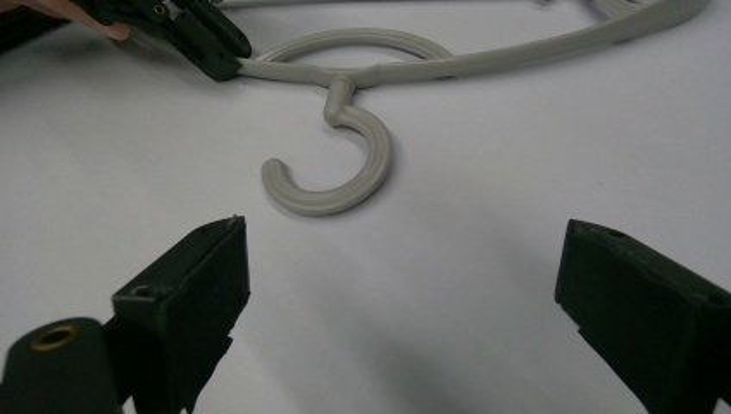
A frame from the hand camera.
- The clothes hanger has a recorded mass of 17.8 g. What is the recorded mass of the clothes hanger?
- 17.8 g
- What's the camera depth reading for pixel <428, 254>?
- 6.0 inches
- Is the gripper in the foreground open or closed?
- It is open.
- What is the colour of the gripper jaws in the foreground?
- Black.
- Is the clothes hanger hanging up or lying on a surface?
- The clothes hanger is lying on a surface.
